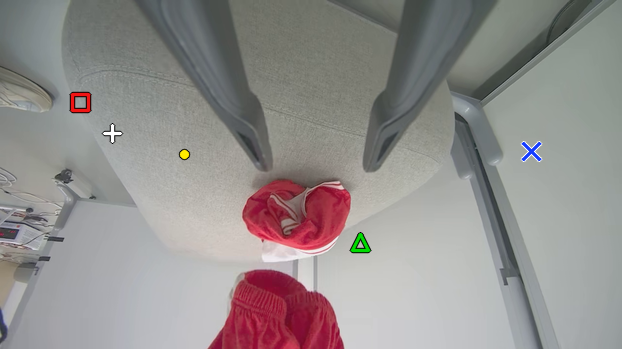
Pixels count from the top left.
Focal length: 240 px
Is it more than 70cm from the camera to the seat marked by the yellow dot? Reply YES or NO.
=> NO
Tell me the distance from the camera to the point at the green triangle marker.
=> 103.7cm or so.
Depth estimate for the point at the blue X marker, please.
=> About 47.5cm.
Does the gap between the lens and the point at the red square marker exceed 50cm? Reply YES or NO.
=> NO
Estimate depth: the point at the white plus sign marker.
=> It's 28.1cm away.
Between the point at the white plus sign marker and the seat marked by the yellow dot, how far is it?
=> Around 8.5cm.
